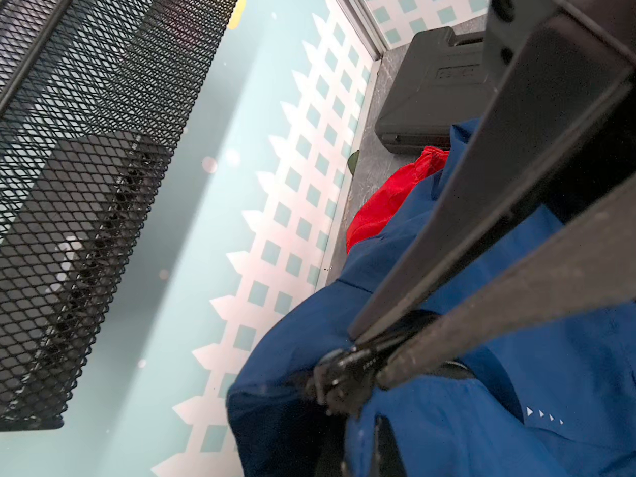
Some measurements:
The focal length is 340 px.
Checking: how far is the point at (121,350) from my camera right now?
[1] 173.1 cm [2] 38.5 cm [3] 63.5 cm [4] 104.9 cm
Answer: [2] 38.5 cm
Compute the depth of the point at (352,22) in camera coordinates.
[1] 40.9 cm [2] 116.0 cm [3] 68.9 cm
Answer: [3] 68.9 cm
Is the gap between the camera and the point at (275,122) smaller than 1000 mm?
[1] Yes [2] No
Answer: [1] Yes
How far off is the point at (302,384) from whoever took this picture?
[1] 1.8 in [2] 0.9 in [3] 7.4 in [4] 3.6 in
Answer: [4] 3.6 in
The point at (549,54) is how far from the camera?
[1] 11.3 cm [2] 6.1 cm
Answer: [2] 6.1 cm
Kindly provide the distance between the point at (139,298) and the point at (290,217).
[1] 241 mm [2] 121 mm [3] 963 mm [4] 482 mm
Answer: [1] 241 mm
